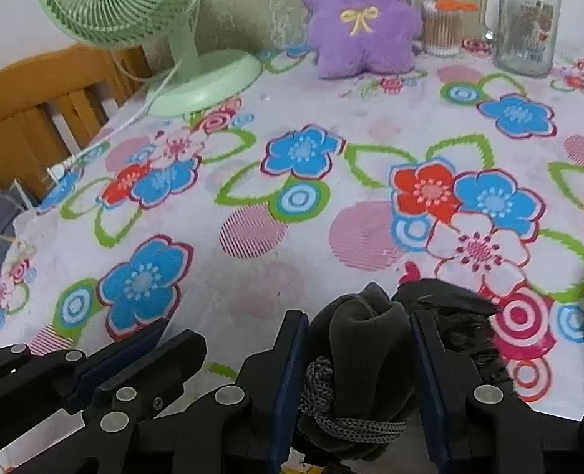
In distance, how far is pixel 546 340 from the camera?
7.03 inches

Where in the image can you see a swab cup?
(442,30)

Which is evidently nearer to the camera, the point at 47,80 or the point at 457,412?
the point at 457,412

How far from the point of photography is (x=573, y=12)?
0.40 meters

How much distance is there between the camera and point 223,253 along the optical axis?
11.05 inches

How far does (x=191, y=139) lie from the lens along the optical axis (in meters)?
0.41

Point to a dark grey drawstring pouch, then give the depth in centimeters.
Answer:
(367,329), 10.5 centimeters

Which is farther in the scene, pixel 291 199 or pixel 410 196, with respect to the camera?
pixel 291 199

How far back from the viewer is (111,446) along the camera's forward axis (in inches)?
2.58

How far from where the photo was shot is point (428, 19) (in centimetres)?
41.5

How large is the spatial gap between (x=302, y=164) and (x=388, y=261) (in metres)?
0.13

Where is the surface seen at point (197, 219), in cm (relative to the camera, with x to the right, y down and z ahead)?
(-7.9, -1.4, 31.4)

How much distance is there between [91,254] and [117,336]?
0.10 m

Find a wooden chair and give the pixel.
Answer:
[24, 111]

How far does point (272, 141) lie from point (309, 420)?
0.30 metres

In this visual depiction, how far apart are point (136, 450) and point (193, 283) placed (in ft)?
0.66

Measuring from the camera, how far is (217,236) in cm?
29.5

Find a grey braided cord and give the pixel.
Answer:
[342, 422]

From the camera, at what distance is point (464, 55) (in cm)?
43.9

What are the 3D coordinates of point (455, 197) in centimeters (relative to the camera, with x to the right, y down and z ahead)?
(12.1, -2.9, 26.8)

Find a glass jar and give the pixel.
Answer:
(529, 23)

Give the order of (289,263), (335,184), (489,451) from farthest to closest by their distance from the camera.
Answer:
(335,184) > (289,263) > (489,451)

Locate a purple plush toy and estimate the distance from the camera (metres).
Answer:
[360,5], 0.381 metres
